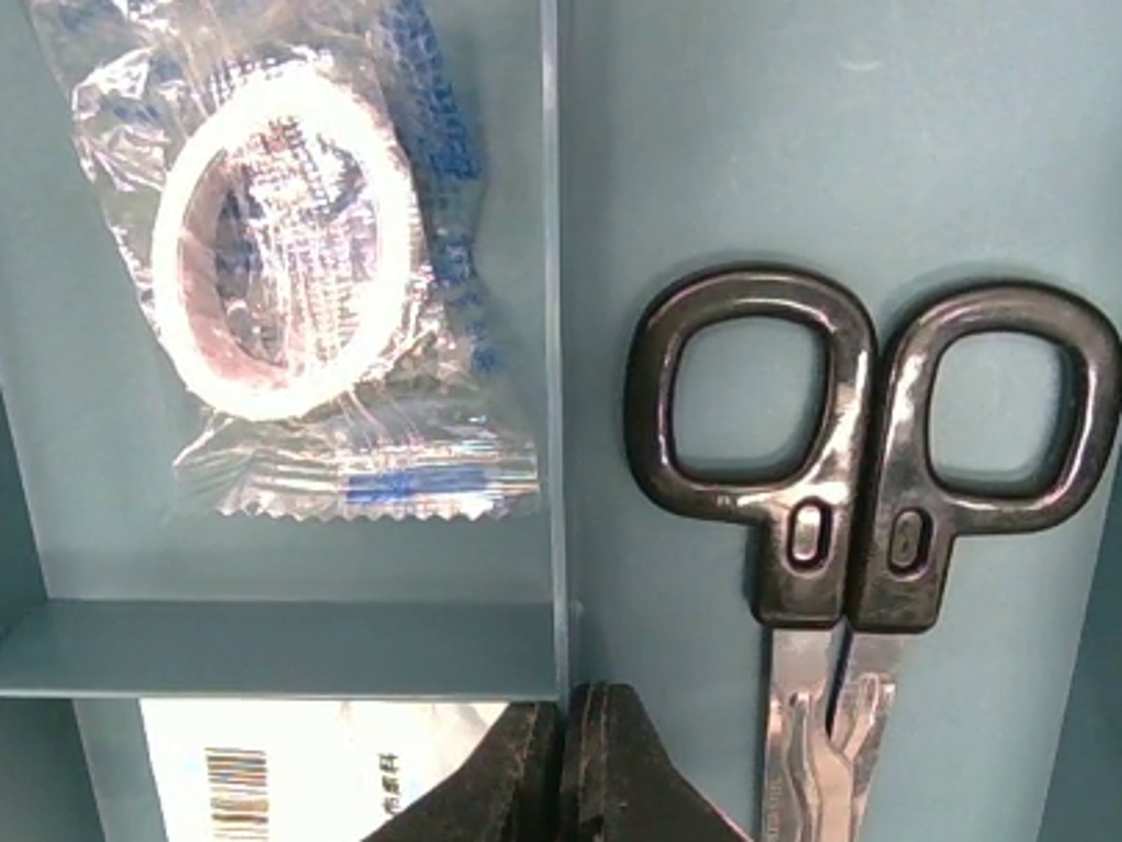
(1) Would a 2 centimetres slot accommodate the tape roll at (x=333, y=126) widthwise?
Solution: No
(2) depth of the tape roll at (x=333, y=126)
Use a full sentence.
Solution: The distance from the camera to the tape roll at (x=333, y=126) is 12.1 centimetres.
